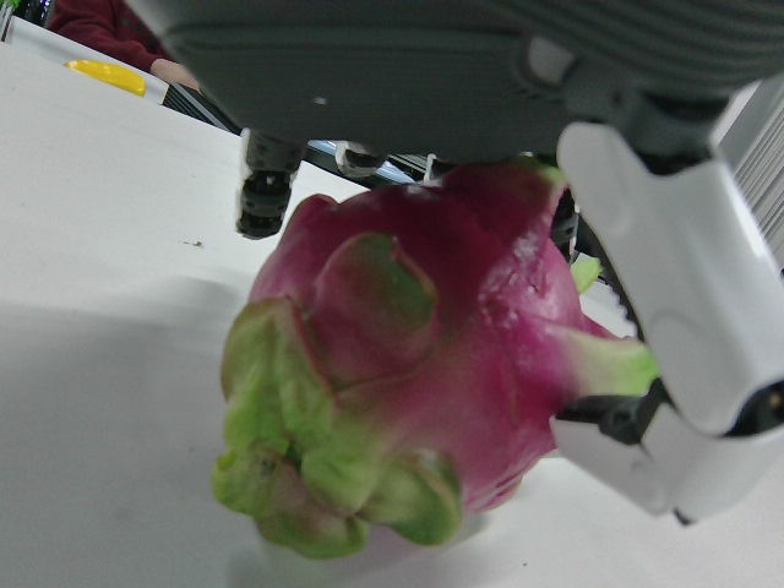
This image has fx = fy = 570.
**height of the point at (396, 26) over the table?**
The point at (396, 26) is 12.2 cm above the table.

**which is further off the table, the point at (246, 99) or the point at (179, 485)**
The one that's higher is the point at (246, 99).

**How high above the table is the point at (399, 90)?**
Relative to the table, the height of the point at (399, 90) is 11.5 cm.

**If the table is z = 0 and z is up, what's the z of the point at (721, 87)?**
Measured up from the table, the point at (721, 87) is at 13.4 cm.

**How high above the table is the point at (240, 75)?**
The point at (240, 75) is 10.5 cm above the table.

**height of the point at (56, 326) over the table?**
Measured up from the table, the point at (56, 326) is at 0.0 cm.

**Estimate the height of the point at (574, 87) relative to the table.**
Relative to the table, the height of the point at (574, 87) is 12.7 cm.

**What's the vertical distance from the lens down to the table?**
The camera is 11.4 cm above the table.

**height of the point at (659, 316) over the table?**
The point at (659, 316) is 10.5 cm above the table.

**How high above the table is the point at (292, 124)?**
Relative to the table, the height of the point at (292, 124) is 10.1 cm.

